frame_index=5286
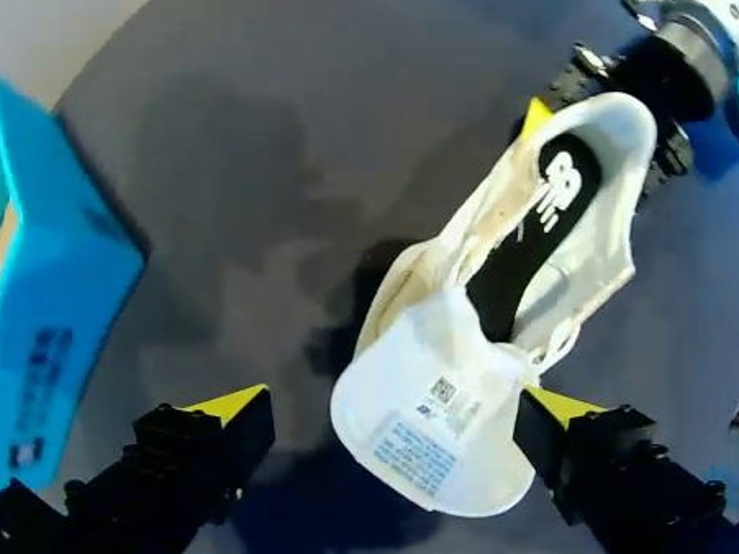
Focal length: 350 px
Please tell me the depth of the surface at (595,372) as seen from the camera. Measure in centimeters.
It's about 24.4 centimetres away.

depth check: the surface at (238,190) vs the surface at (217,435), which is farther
The surface at (238,190) is the farther one.

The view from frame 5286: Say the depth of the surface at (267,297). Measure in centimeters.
Around 25.8 centimetres.

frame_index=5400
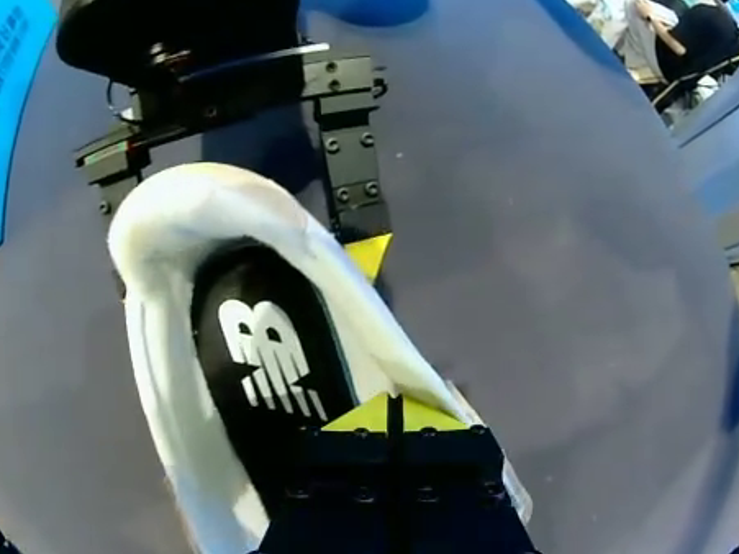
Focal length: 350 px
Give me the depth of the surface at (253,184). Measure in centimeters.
It's 7.7 centimetres away.

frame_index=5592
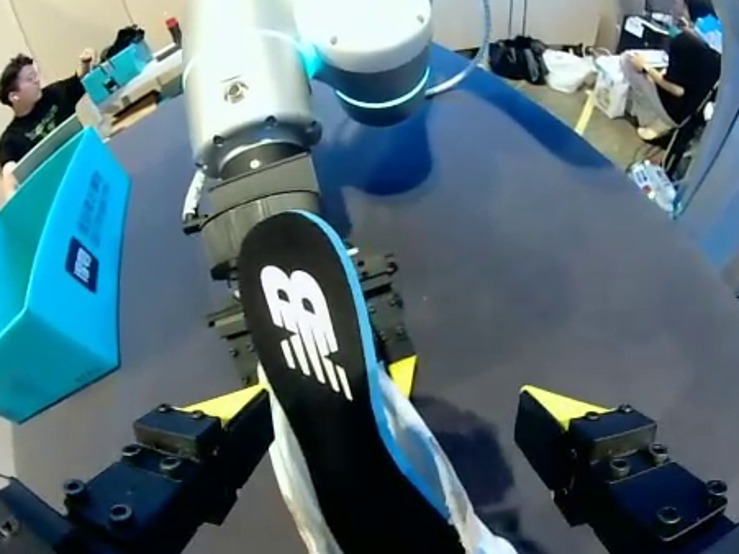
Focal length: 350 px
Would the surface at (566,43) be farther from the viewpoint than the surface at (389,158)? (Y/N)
Y.

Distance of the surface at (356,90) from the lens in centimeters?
The camera is 26.5 centimetres from the surface at (356,90).

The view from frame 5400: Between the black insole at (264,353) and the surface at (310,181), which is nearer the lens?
The black insole at (264,353) is nearer the lens.

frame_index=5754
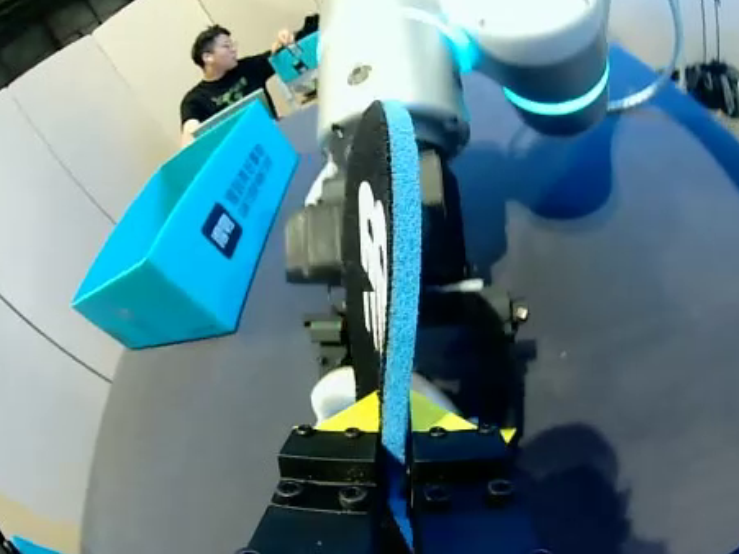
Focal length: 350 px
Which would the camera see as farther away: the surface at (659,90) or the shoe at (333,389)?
I'd go with the surface at (659,90).

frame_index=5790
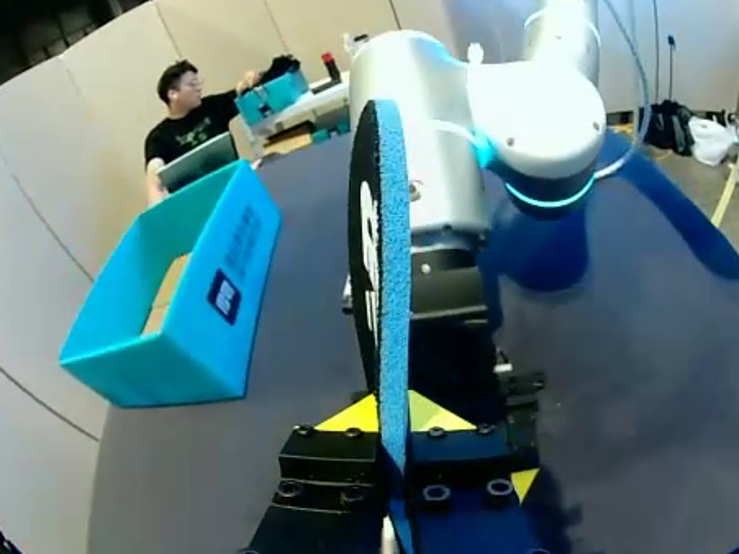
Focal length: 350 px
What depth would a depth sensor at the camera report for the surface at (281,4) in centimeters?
158.3 centimetres.

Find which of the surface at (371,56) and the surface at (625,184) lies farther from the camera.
It would be the surface at (625,184).

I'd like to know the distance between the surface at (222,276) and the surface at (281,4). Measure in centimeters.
Estimated: 205.8 centimetres.

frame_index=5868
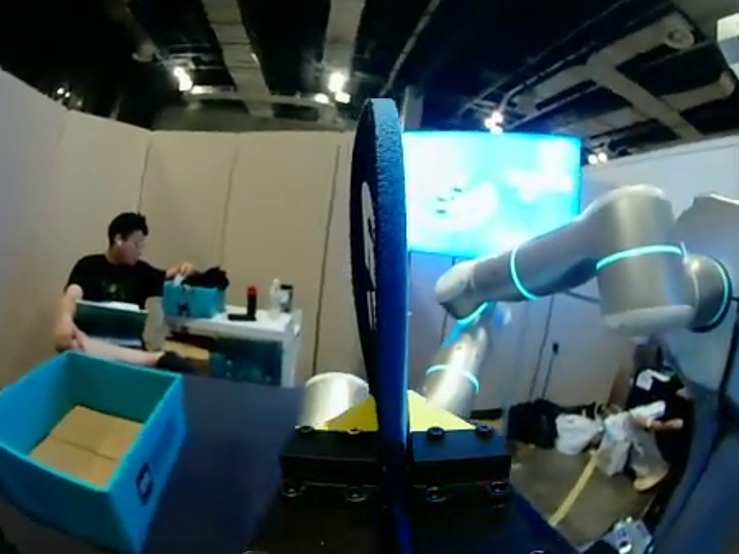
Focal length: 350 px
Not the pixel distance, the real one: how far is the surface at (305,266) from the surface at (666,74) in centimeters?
Straight line: 550.3 centimetres.

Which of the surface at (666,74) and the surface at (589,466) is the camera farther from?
the surface at (666,74)

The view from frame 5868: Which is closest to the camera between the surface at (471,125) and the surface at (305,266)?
The surface at (305,266) is closer.

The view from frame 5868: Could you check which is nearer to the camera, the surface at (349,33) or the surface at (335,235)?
The surface at (335,235) is nearer.

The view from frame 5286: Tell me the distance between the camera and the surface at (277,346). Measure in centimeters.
The depth is 25.5 centimetres.

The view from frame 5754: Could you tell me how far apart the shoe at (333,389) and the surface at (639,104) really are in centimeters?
The distance is about 47.9 centimetres.

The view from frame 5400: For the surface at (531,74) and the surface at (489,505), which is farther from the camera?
Probably the surface at (531,74).

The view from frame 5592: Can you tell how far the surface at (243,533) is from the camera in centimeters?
Roughly 21.3 centimetres from the viewpoint.

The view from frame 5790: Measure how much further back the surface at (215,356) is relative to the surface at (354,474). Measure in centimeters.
It's 28.4 centimetres farther away.

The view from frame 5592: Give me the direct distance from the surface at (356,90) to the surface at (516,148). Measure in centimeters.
Roughly 22.6 centimetres.

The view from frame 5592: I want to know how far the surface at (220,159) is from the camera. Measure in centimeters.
Approximately 20.3 centimetres.

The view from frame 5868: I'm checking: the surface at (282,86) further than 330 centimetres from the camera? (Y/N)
Y.

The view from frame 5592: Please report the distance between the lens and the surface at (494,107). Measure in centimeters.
Depth: 43.1 centimetres.

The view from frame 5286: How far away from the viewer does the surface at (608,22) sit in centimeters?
Roughly 27.5 centimetres.

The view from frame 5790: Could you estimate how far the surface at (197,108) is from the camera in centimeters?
The surface at (197,108) sits about 149.2 centimetres away.

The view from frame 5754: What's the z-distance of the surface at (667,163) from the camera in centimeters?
Around 24.3 centimetres.

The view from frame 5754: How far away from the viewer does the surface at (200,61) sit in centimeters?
135.9 centimetres.

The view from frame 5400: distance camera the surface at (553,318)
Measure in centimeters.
Approximately 19.1 centimetres.

